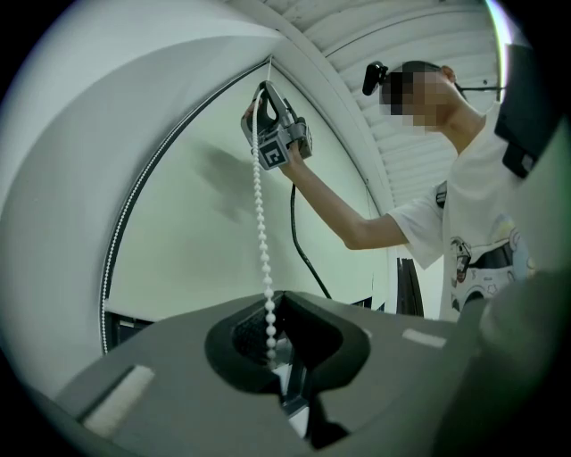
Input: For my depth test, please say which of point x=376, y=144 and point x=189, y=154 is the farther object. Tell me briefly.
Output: It's point x=376, y=144.
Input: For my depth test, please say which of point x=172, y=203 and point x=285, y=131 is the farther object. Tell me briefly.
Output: It's point x=285, y=131.
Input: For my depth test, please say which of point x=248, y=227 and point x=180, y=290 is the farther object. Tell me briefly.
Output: It's point x=248, y=227.
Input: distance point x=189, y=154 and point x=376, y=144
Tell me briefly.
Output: It's about 75.2 inches.
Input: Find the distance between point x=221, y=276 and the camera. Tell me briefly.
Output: Depth: 9.6 inches.
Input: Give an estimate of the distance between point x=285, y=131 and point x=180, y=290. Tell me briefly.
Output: Somewhere around 13.9 inches.
